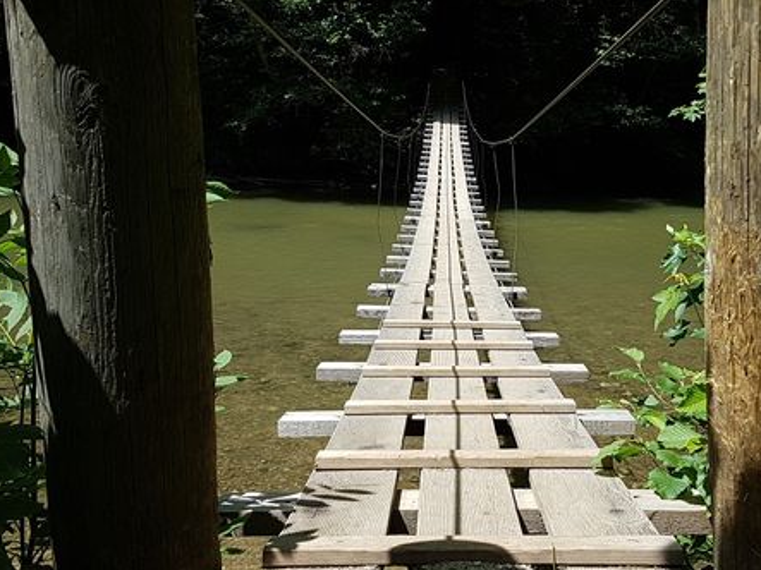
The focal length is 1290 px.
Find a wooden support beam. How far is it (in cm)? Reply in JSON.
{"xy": [473, 551], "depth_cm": 272.2}
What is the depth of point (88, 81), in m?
1.907
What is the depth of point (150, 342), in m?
1.968
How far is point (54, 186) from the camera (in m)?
1.931
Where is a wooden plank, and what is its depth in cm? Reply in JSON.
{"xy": [524, 503], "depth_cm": 311.3}
